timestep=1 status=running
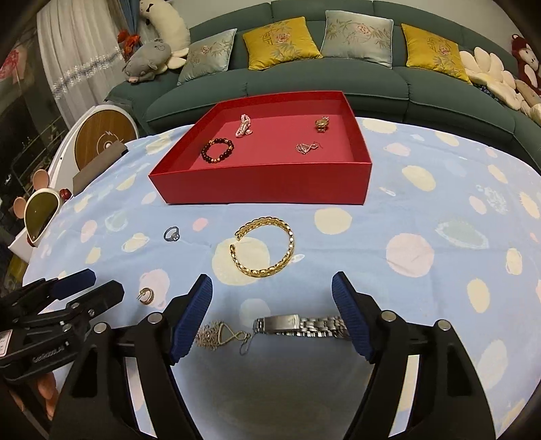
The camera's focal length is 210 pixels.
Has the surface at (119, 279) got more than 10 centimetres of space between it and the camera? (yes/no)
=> yes
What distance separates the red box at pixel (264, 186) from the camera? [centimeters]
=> around 19.7 centimetres
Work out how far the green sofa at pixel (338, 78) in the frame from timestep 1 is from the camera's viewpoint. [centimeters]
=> around 66.5 centimetres
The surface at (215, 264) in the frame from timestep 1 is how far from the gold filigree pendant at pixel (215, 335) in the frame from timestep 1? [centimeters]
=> around 6.4 centimetres
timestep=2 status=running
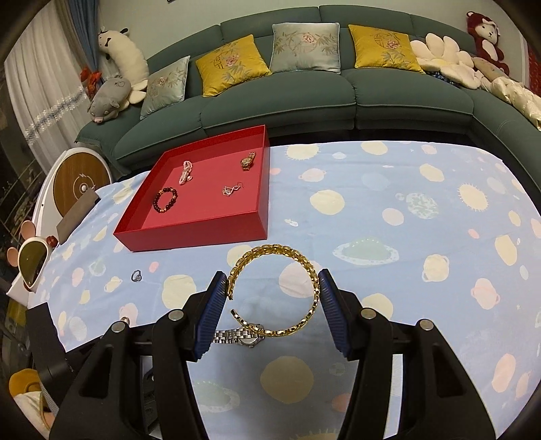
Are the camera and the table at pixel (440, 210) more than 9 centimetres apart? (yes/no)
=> yes
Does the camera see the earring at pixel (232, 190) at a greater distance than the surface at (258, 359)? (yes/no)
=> yes
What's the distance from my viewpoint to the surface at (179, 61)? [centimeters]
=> around 103.4 centimetres
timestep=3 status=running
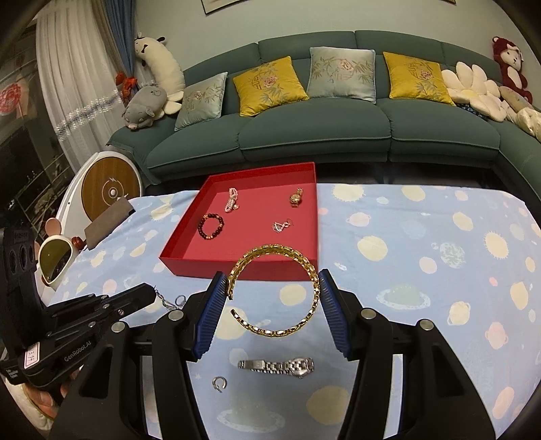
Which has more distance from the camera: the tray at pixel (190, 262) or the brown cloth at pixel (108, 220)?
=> the brown cloth
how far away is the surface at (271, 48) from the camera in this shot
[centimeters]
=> around 111.8 centimetres
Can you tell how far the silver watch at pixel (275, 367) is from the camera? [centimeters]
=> around 18.7 centimetres
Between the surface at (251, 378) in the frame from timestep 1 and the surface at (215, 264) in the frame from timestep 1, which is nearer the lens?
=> the surface at (251, 378) in the frame from timestep 1
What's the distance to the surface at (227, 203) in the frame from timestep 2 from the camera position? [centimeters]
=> around 31.4 centimetres
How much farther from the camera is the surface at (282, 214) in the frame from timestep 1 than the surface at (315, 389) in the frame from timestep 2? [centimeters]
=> 7.2 centimetres
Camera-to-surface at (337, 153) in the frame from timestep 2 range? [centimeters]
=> around 34.1 centimetres
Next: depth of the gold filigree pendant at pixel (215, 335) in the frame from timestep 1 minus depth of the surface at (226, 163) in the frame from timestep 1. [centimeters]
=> around -14.8 centimetres
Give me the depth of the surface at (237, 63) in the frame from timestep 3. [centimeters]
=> around 122.5 centimetres
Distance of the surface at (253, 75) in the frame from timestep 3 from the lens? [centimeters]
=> around 110.3 centimetres
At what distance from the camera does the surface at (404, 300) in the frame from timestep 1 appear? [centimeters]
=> around 12.5 centimetres
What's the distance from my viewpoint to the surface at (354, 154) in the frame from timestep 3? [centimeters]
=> around 84.8 centimetres
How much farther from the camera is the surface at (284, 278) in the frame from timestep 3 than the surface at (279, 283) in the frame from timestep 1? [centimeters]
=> 11.0 centimetres
